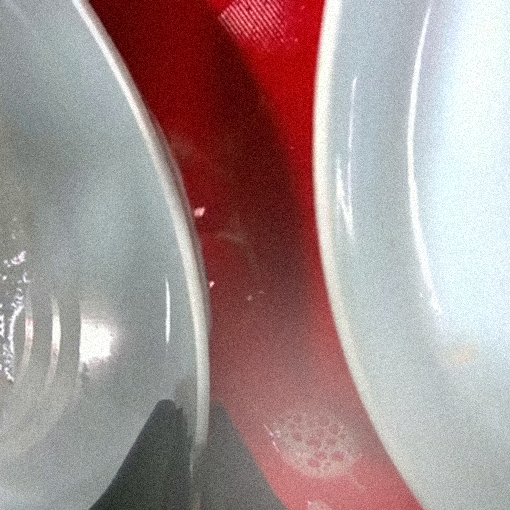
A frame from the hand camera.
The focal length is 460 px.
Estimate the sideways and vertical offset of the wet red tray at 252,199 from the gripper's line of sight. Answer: right by 1.1 centimeters; up by 4.6 centimeters
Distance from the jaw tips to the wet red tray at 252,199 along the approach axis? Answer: about 0.6 centimeters
